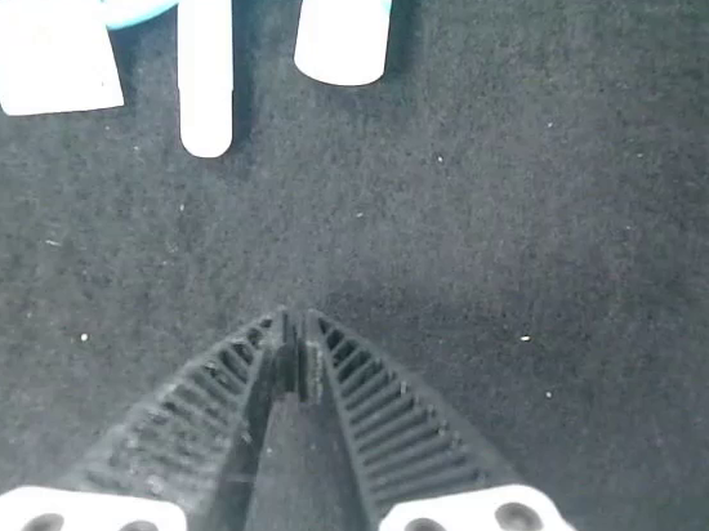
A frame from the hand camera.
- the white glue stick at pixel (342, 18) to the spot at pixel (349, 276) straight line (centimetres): 6.5
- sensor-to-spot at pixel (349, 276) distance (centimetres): 15.7
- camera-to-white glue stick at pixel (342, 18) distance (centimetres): 13.9
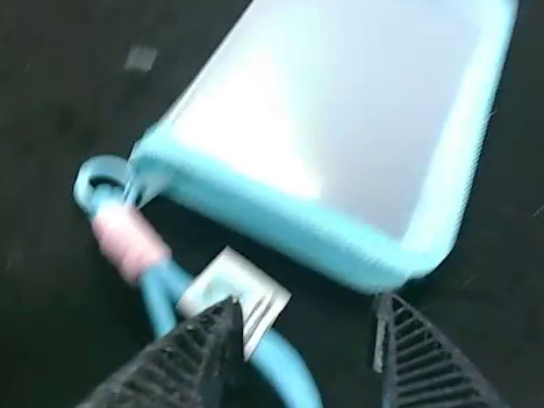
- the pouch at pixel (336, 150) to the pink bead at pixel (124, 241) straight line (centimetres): 10.1
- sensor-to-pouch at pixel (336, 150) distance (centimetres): 24.0
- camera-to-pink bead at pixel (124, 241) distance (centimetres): 19.8
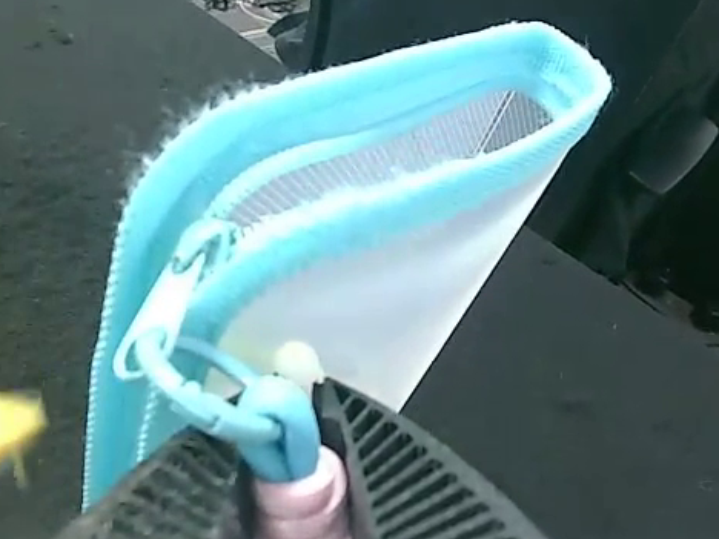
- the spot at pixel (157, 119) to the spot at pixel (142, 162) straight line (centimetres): 4.6
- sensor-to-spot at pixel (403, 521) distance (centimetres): 9.3
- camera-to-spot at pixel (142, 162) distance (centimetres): 42.2
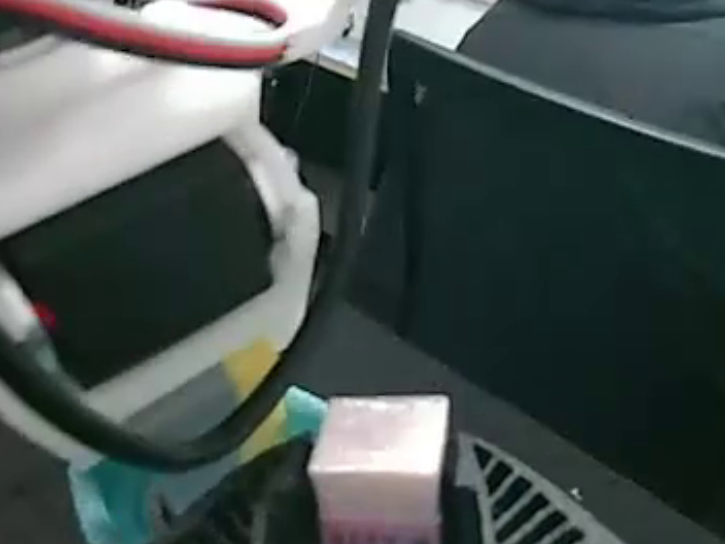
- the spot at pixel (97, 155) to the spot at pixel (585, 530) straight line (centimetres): 7.1
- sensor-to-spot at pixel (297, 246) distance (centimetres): 13.4
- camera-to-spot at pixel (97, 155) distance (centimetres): 11.3
